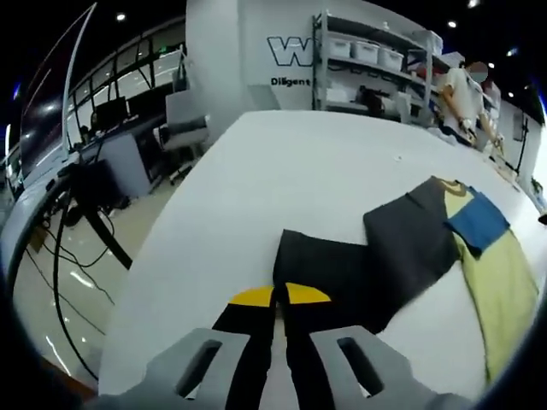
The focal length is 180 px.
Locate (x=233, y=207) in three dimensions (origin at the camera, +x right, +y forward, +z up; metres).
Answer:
(-0.057, 0.234, -0.004)

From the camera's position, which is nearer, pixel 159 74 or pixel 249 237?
pixel 249 237

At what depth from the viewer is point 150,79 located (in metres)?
2.02

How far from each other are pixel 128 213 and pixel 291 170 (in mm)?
1881

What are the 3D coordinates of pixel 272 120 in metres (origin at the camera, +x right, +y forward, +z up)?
(-0.020, 0.651, 0.331)

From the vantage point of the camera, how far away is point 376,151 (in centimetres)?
39.9

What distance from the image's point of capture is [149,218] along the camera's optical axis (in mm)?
1347

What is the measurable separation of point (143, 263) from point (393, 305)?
0.854 feet

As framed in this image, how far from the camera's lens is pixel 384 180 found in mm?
285

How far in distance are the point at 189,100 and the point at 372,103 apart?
6.905 ft

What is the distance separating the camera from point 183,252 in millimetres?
176

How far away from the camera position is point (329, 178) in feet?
0.95

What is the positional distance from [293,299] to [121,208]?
7.110 ft

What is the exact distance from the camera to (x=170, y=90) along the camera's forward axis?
1.98 metres

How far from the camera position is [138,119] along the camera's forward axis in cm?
162.9

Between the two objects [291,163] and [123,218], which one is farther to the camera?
[123,218]

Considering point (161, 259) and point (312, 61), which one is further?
point (312, 61)

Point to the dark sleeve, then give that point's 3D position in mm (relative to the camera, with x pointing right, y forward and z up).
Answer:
(376, 256), at (101, 161, -53)
